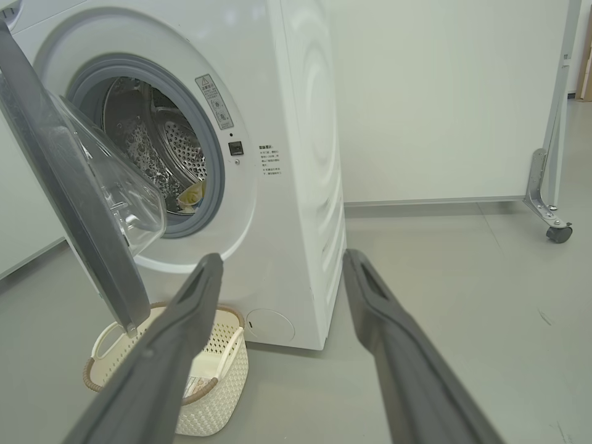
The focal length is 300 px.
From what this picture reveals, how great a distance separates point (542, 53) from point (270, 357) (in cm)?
109.5

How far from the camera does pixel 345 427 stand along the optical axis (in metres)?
0.528

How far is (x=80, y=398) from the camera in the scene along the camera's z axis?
0.655m

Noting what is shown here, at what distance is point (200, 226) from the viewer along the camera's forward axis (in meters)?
0.582

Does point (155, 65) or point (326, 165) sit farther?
point (326, 165)

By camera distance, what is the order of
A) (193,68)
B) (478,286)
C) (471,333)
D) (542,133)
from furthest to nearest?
(542,133)
(478,286)
(471,333)
(193,68)

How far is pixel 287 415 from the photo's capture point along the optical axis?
559 mm

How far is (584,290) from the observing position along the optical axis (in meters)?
0.719

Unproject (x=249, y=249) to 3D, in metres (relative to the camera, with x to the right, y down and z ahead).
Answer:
(-0.084, 0.049, 0.555)

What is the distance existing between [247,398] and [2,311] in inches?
42.24

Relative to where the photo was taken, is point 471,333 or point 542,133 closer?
point 471,333

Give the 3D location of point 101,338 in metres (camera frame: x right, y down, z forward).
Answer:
(-0.390, 0.234, 0.591)

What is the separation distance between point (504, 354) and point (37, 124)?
809 mm

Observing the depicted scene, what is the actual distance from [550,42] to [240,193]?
97.3 centimetres

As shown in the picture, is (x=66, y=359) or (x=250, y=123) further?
(x=66, y=359)

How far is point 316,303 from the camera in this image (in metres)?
0.587

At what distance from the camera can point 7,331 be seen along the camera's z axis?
0.929 metres

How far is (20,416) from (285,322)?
2.116 feet

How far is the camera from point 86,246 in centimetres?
27.7

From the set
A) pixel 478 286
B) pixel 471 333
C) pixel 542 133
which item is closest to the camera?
pixel 471 333

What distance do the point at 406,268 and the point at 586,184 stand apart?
35.15 inches

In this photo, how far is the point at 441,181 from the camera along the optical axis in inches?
41.98

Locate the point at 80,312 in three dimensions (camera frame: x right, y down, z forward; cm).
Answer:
(-70.0, 29.6, 95.2)
